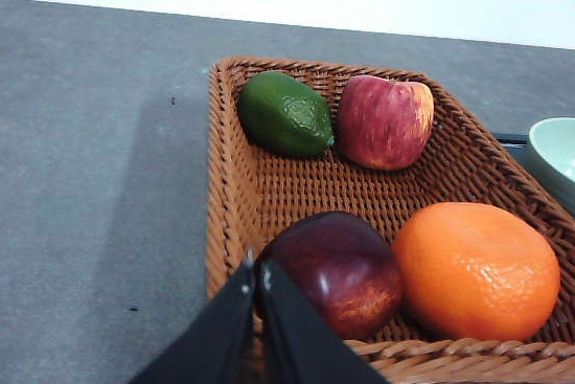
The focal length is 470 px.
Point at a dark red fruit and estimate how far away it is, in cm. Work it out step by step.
Pixel: (335, 272)
Endpoints: (298, 221), (390, 318)
Apparent size = sqrt((390 - 298)^2 + (318 - 221)^2) = 134 px
Physical size: about 5.8 cm
Distance = focal length * physical size / apparent size = 470 * 5.8 / 134 = 20.3 cm
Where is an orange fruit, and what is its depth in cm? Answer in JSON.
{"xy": [476, 270], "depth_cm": 21.1}
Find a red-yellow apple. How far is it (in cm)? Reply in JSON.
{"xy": [385, 120], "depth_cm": 33.5}
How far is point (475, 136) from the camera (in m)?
0.338
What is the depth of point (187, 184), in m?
0.350
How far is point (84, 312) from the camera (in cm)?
24.7
